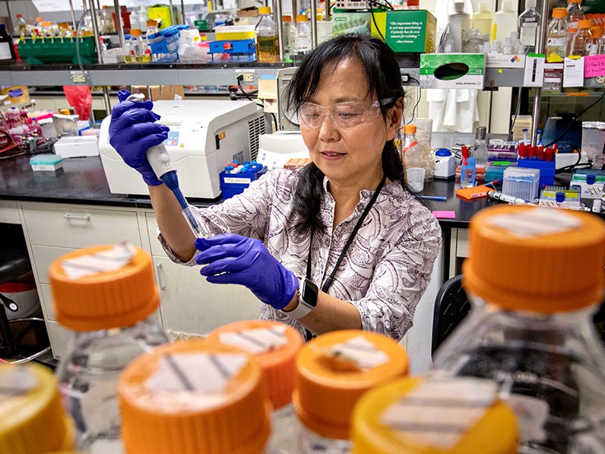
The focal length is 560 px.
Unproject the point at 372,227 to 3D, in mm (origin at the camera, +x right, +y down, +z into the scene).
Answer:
(187, 2, 1510)

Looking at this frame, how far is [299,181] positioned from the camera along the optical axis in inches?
65.1

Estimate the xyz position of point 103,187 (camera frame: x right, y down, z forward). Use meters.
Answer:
(-1.02, -0.20, 2.88)

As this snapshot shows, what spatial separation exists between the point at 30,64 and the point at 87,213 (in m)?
1.24

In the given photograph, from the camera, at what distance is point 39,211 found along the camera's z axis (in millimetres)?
2865

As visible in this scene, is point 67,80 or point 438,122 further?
point 438,122

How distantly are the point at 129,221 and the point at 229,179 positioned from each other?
1.86 ft

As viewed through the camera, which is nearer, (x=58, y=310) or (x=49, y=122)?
(x=58, y=310)

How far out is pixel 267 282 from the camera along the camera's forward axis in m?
1.14

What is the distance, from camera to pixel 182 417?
36cm

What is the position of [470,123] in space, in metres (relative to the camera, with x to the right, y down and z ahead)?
(1.54, -0.95, 5.14)

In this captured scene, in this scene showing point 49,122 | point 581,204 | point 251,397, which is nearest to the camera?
point 251,397

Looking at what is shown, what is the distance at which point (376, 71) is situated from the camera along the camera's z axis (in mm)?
1422

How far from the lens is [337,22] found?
2.61m

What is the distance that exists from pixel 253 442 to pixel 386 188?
4.04 feet

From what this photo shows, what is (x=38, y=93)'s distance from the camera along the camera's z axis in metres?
6.60

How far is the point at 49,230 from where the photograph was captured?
9.50 feet

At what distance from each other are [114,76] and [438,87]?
1732 mm

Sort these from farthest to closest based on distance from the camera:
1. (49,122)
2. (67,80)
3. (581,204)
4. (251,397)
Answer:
(49,122), (67,80), (581,204), (251,397)

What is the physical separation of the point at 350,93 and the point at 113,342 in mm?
1044

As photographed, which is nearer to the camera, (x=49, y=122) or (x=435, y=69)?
(x=435, y=69)

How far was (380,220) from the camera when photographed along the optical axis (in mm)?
1512

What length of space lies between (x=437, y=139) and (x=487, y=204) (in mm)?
1172
